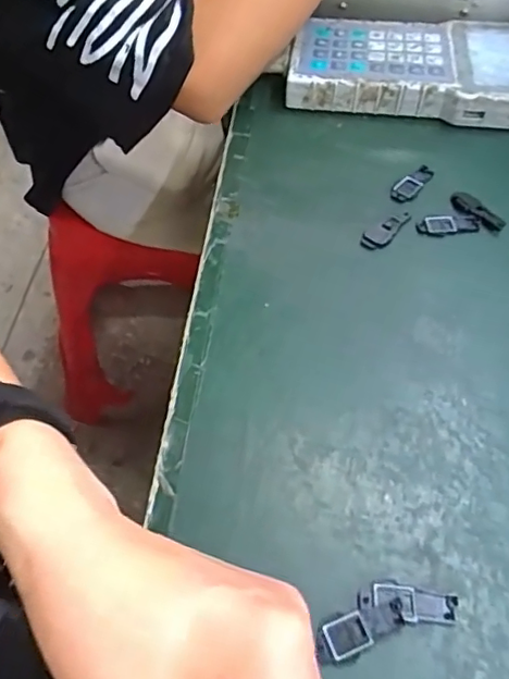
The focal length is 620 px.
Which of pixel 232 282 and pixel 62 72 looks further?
pixel 62 72

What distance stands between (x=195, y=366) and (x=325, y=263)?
0.354ft

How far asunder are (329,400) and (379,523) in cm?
6.6

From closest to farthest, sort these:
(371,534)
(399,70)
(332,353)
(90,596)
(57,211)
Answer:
(90,596) → (371,534) → (332,353) → (399,70) → (57,211)

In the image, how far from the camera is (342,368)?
35.3 centimetres

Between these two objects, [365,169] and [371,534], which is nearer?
[371,534]

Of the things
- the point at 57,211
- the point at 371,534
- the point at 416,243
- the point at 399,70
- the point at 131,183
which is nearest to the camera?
the point at 371,534

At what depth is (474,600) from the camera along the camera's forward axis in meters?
0.29

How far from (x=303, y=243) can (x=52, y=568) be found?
0.26 m

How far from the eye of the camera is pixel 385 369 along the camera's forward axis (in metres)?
0.35

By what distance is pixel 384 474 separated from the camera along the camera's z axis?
317 mm

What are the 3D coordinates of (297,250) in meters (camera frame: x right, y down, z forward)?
(0.027, -0.058, 0.394)

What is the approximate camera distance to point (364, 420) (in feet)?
1.10

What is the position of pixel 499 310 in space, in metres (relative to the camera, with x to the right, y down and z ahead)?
(0.141, -0.019, 0.371)

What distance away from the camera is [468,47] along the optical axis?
46.4 centimetres

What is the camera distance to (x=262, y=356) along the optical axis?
355mm

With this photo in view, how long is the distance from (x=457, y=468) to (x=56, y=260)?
0.68 metres

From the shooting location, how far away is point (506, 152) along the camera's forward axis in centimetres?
44.3

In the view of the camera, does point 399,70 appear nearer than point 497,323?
No

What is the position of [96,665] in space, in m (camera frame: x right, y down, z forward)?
(-0.048, 0.095, 0.194)

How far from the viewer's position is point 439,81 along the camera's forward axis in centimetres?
45.1

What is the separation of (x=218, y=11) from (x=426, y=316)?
258mm

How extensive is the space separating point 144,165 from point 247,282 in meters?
0.33
